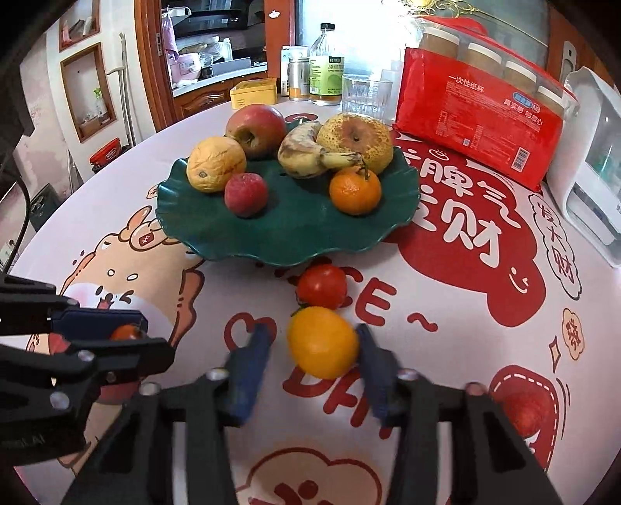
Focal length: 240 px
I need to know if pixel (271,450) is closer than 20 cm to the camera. Yes.
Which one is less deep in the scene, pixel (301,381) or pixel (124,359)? Pixel (124,359).
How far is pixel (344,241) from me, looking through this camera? 14.7 cm.
